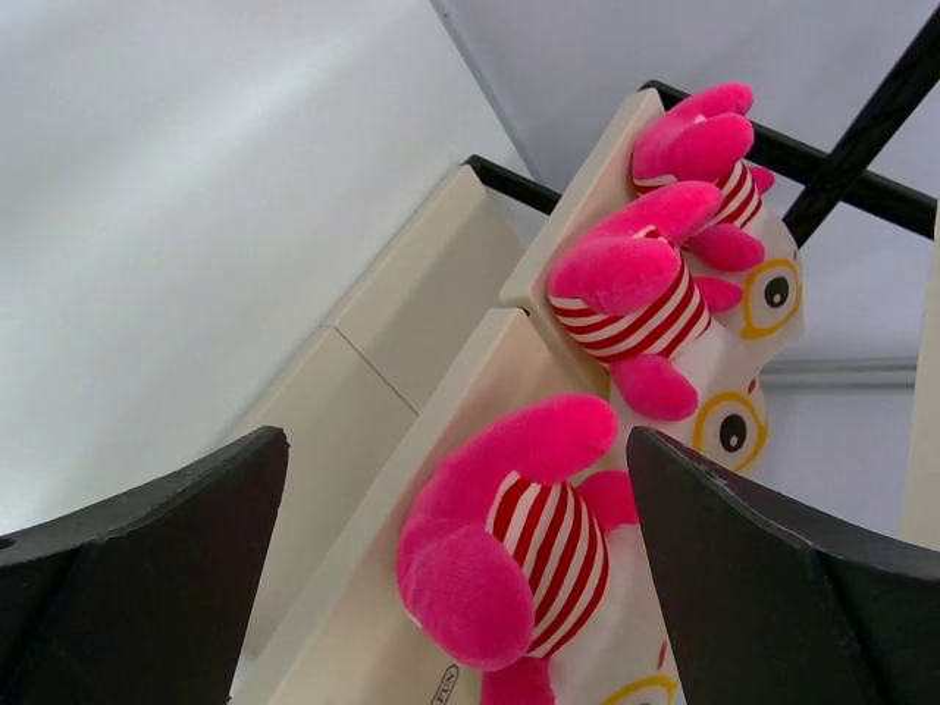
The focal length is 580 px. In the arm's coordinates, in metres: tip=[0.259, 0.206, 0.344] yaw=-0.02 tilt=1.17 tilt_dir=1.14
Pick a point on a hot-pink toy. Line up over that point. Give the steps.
Hot-pink toy: pixel (504, 558)
Spot straight below the gripper: (127, 431)
Gap right in the image ≈ 0.052 m
Gap up in the image ≈ -0.043 m
Image right, in the arm's axes = (cos(yaw), sin(yaw)) = (cos(-0.02), sin(-0.02)) = (1.000, -0.020)
Image up, in the arm's axes = (-sin(yaw), cos(yaw)) = (0.020, 1.000)
Move = gap right × image right + gap up × image up = 0.052 × (1.000, -0.020) + (-0.043) × (0.020, 1.000) = (0.051, -0.044) m
Target = tip + move = (0.259, 0.206) + (0.051, -0.044) = (0.310, 0.162) m
Distance to move = √(0.051² + (-0.044)²) = 0.067 m
Lined up to begin with (within 0.02 m)? 0.067 ≥ 0.02, so no
